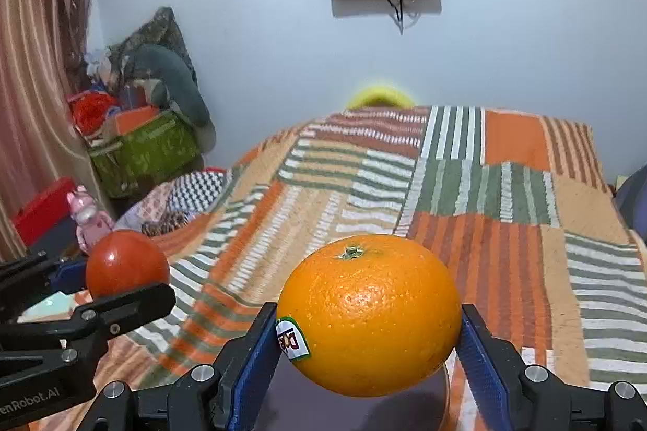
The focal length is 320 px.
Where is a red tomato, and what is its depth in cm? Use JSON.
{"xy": [125, 260], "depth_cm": 12.3}
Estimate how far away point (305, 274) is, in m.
0.10
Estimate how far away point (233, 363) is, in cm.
7.3
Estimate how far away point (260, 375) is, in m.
0.08
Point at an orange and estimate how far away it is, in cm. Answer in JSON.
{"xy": [368, 312], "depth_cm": 8.7}
